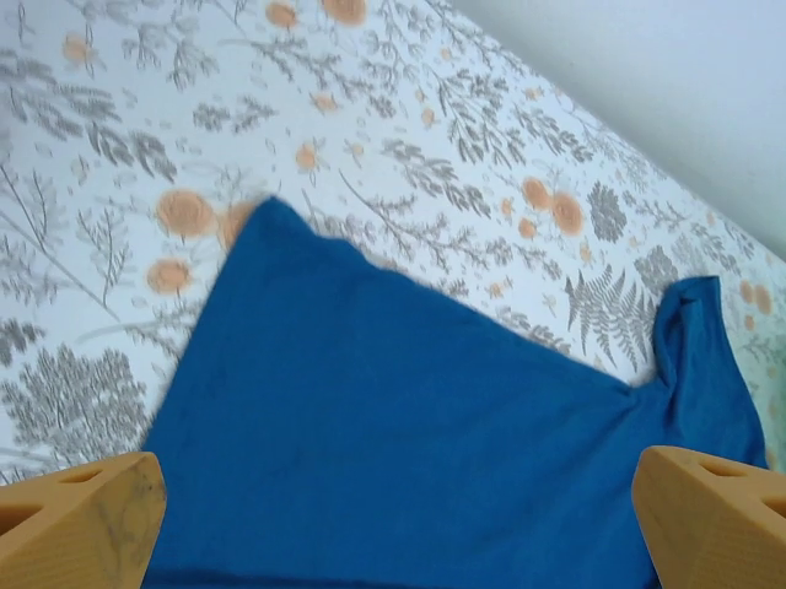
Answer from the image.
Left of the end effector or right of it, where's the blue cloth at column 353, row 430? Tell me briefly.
Confirmed: left.

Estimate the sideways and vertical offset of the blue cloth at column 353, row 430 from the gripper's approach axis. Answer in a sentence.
You'd move 0.025 m to the left and 0.134 m down.

